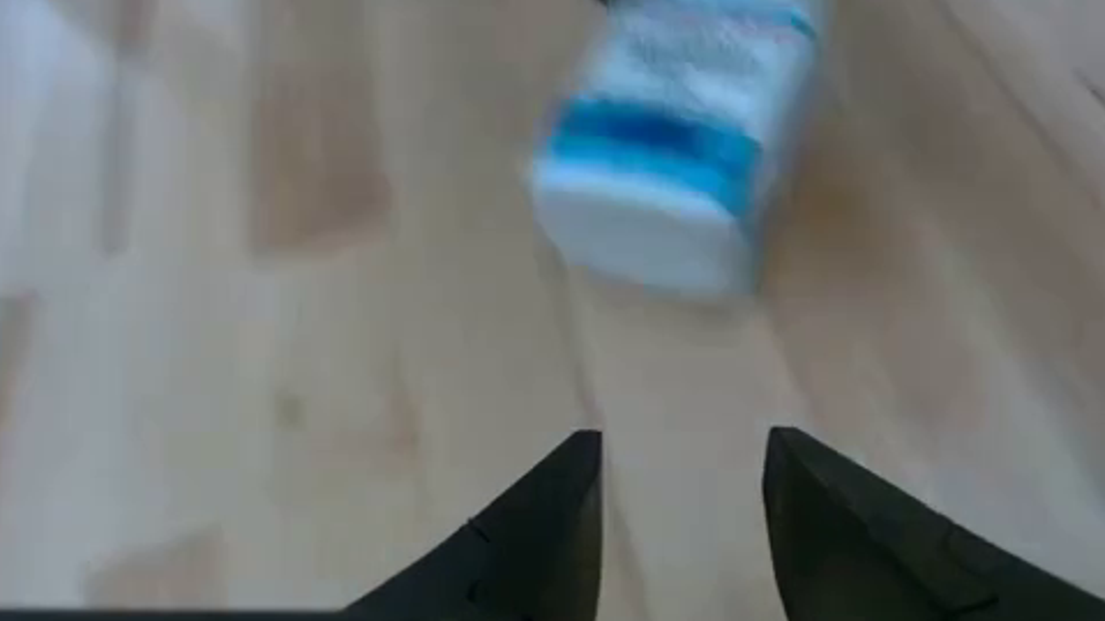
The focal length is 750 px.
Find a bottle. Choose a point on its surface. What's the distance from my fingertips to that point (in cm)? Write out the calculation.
Where the fingertips would meet: at (692, 466), depth ≈ 10.9 cm
Bottle: at (681, 111), depth ≈ 15.3 cm
Ahead = object depth - fingertip depth = 15.3 - 10.9 = 4.4 cm
Right of the fingertips ≈ 0.2 cm
Down from the fingertips ≈ -6.4 cm
Straight-line distance = √(ahead² + right² + down²) = √(4.4² + 0.2² + (-6.4)²) = 7.8 cm
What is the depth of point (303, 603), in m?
0.167
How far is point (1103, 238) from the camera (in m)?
0.163
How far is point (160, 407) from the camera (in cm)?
20.2
